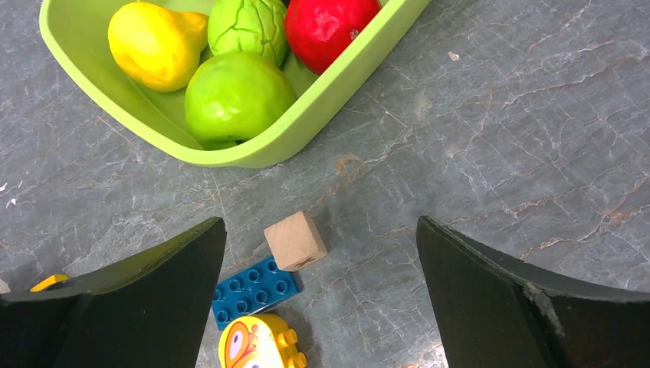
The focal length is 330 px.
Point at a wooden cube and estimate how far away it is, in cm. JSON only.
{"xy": [292, 235], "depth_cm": 22.1}
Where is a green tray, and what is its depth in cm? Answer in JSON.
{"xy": [73, 21], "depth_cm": 28.6}
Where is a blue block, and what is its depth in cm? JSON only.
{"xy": [263, 285], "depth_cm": 23.6}
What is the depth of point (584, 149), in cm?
22.5
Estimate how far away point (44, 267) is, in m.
0.295
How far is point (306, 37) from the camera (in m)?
0.229
